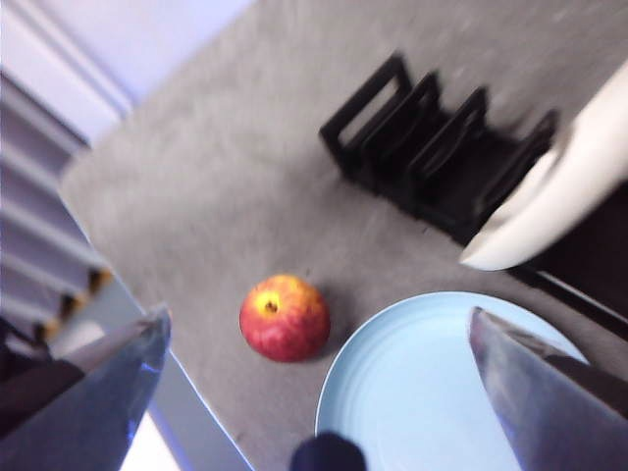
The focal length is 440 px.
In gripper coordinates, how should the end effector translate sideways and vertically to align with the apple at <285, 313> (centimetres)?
The in-plane displacement from the gripper axis to the apple at <285, 313> amounts to 2.9 centimetres to the left and 11.8 centimetres down.
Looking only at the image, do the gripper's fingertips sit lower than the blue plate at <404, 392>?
No.
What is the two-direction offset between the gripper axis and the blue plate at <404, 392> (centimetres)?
You'd move 6.5 centimetres to the right and 16.8 centimetres down.
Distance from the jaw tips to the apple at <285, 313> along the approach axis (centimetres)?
Around 19.7 centimetres forward.
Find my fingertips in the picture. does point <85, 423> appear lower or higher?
Point <85, 423> is lower in the picture.
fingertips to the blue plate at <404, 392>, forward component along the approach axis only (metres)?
Roughly 0.162 metres ahead of the tips.
